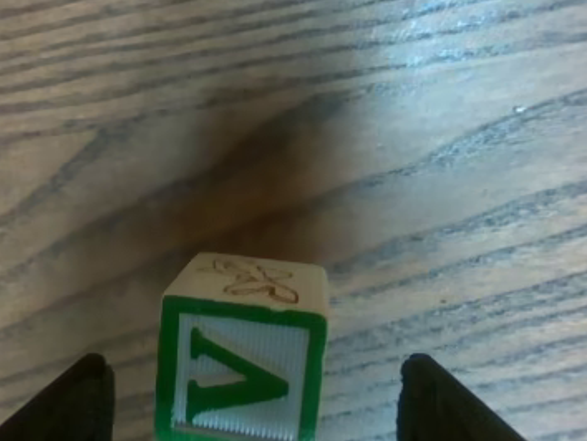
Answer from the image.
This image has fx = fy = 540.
The separation between the fingertips and the green block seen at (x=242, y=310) measures 14 millimetres.
